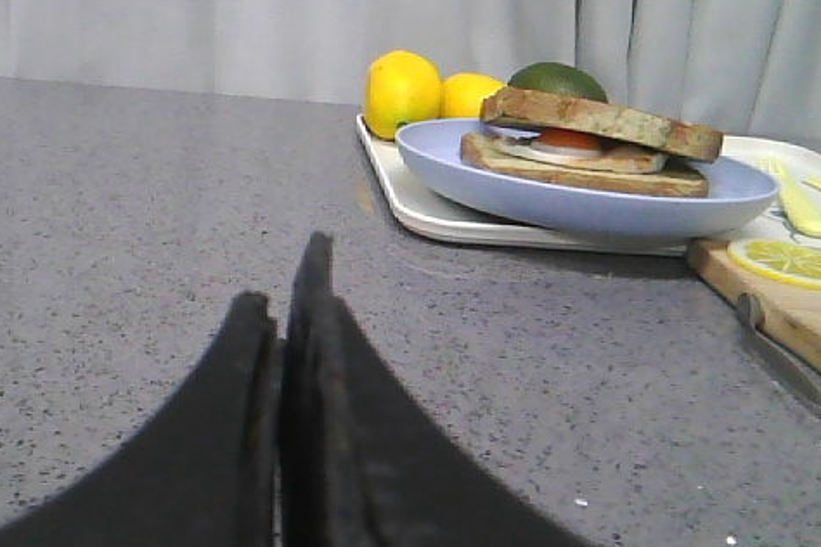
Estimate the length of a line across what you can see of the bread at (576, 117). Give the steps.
Real size ≈ 14.0 cm
Opposite edges: (484, 101), (721, 143)
Size in pixels = √((721 - 484)² + (143 - 101)²) = 241 px
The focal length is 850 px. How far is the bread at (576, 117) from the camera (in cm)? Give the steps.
Depth = focal length · real size / size in pixels = 850 · 14.0 / 241 = 49.4 cm
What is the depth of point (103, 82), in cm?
77.6
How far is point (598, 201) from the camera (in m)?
0.427
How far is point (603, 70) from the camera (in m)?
0.797
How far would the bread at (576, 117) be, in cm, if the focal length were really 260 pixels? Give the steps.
Depth = focal length · real size / size in pixels = 260 · 14.0 / 241 = 15.1 cm
